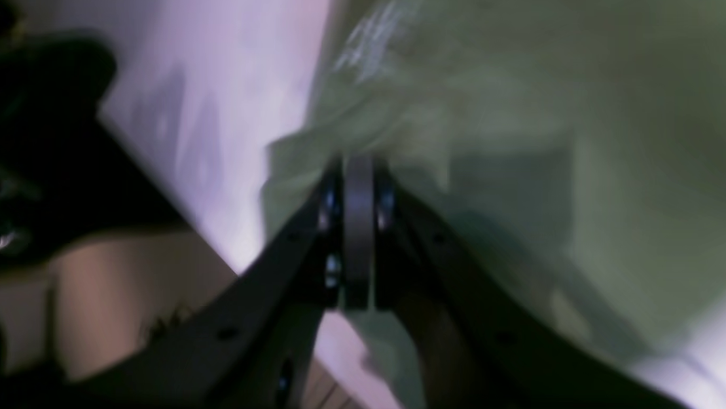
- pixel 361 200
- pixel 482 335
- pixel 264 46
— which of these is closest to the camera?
pixel 482 335

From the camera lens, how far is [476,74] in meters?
0.135

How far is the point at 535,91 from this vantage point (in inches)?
4.92

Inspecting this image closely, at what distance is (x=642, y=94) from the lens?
0.359 ft

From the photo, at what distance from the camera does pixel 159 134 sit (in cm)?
26.5

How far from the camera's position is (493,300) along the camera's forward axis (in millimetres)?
64

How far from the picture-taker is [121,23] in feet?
0.861

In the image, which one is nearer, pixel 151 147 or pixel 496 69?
pixel 496 69

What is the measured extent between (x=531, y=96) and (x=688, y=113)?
0.044 metres

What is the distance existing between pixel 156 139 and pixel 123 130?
4.9 cm

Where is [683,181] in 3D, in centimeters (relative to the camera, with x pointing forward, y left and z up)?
(10.9, -9.8, 0.7)

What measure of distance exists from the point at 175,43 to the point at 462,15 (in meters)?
0.192

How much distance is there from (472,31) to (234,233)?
0.186 metres

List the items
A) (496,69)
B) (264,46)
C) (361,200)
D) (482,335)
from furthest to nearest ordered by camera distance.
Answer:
1. (264,46)
2. (496,69)
3. (361,200)
4. (482,335)

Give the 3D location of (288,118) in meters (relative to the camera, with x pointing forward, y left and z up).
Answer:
(0.192, 0.040, 0.046)

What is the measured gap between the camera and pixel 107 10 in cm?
26.8

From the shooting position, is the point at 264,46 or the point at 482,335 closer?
the point at 482,335

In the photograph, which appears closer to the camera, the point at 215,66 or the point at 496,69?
the point at 496,69

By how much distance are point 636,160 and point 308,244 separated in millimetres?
108

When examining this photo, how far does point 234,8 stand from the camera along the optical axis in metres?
0.200

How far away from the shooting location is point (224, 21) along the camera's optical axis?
0.205m

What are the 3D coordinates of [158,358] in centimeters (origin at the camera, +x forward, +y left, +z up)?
(5.2, 2.9, -2.2)

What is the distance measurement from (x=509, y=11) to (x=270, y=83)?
123mm
